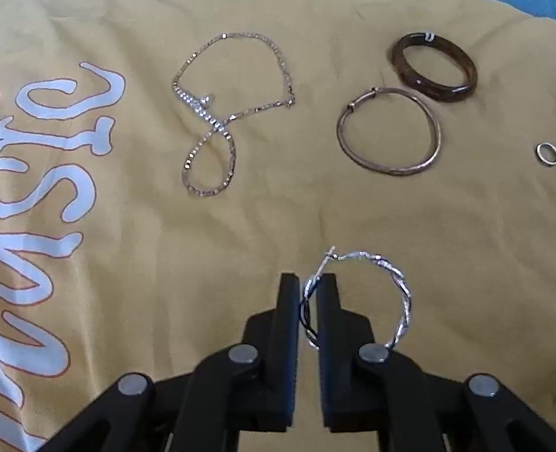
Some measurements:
please estimate depth for the surface at (348,135)
A) 0.217 m
B) 0.454 m
Answer: A
What's the depth to the surface at (85,297)?
A) 0.087 m
B) 0.166 m
C) 0.045 m
Answer: B
Give the depth of the surface at (257,254) relative to the camera.
A) 0.545 m
B) 0.314 m
C) 0.104 m
D) 0.180 m
Answer: D
Depth estimate for the surface at (309,377), please.
A) 0.152 m
B) 0.084 m
C) 0.275 m
D) 0.046 m
Answer: A
From the camera, how far is the surface at (449,270)?
A) 0.103 m
B) 0.061 m
C) 0.174 m
D) 0.294 m
Answer: C
i need the depth for the surface at (196,308)
A) 0.167 m
B) 0.244 m
Answer: A
